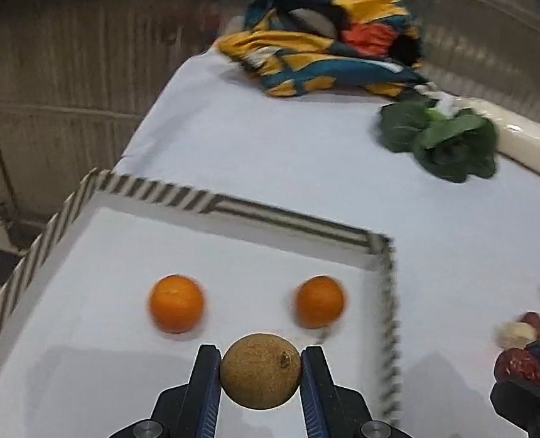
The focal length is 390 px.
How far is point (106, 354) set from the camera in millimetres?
201

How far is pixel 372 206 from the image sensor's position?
0.34m

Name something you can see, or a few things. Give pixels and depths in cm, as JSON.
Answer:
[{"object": "striped tray", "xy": [378, 291], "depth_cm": 25.3}, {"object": "brown round fruit", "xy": [261, 371], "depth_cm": 10.5}]

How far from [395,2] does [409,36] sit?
0.194 feet

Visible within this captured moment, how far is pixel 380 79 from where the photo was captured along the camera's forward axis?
491 millimetres

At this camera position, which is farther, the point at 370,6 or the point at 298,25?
the point at 298,25

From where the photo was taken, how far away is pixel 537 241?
359mm

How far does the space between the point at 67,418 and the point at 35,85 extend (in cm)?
86.4

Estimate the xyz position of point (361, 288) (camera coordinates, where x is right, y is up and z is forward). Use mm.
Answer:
(66, -49, 266)

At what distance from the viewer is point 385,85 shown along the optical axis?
0.51 meters

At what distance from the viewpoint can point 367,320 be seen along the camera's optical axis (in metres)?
0.25

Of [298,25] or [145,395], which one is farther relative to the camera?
[298,25]

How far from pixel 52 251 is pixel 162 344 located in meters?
0.10

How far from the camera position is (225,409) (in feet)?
0.62

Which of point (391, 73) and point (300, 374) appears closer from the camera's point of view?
point (300, 374)

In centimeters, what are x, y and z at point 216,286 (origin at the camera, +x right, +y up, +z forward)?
(-3.5, -4.4, 25.0)

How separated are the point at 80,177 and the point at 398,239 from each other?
0.90 m

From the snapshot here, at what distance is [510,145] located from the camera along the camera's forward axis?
467 millimetres
